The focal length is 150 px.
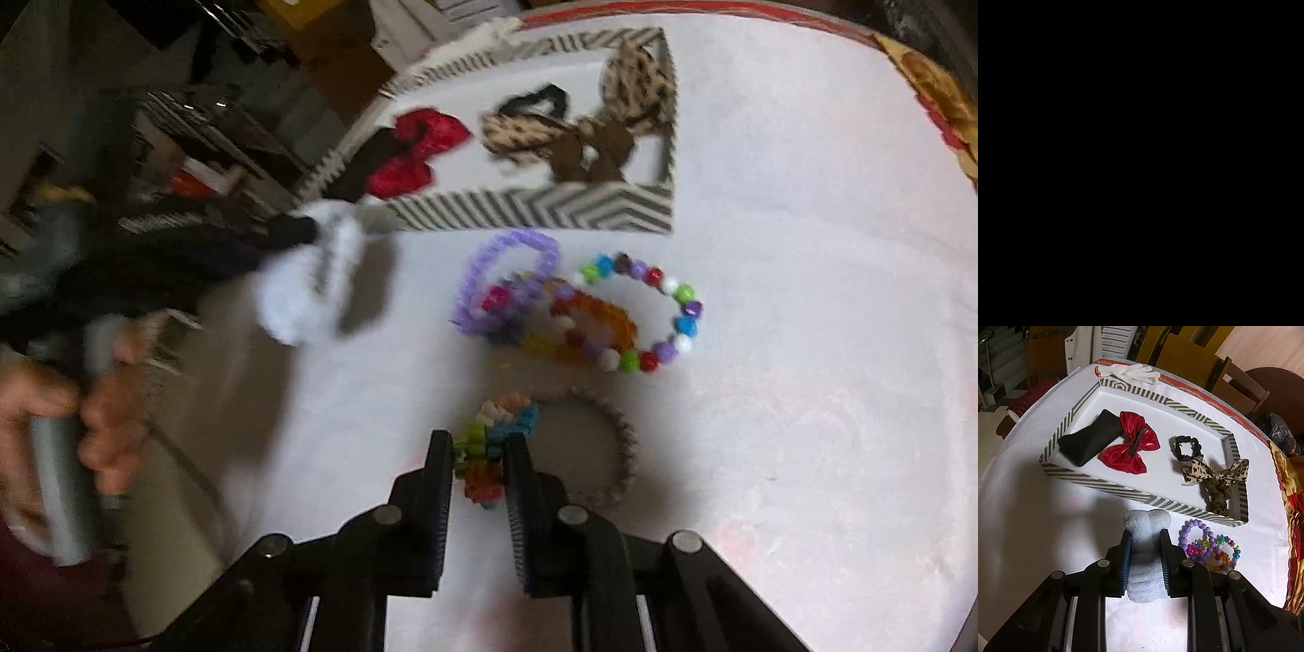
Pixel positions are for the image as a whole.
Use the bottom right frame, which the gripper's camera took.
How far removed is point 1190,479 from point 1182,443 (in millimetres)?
82

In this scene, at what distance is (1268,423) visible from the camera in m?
0.624

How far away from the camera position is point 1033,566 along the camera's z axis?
0.454 ft

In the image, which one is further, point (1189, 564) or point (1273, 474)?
point (1273, 474)

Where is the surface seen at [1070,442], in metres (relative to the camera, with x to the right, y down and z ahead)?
(-0.096, -0.064, 0.188)

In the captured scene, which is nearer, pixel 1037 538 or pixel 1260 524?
pixel 1037 538

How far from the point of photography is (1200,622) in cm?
3.8

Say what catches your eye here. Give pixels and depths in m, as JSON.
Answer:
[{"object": "striped tray", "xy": [1122, 494], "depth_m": 0.196}, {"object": "red bow", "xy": [1133, 444], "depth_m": 0.225}, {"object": "white glove", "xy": [1131, 372], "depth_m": 0.348}, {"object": "black scrunchie", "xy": [1186, 446], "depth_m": 0.287}, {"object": "fluffy pale blue scrunchie", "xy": [1146, 552], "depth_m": 0.105}, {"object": "black pouch", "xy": [1090, 440], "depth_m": 0.196}]

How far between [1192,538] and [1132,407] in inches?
10.62

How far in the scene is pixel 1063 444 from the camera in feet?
0.613

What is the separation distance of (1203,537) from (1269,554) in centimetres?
24.2

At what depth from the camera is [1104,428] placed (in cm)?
21.0

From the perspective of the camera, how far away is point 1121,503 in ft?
0.672

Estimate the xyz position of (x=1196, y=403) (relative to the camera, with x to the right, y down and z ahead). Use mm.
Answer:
(164, -259, 391)

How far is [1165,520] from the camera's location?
0.124m

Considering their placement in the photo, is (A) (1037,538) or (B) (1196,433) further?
(B) (1196,433)

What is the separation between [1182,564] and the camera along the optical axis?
74 millimetres

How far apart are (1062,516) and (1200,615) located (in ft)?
0.597
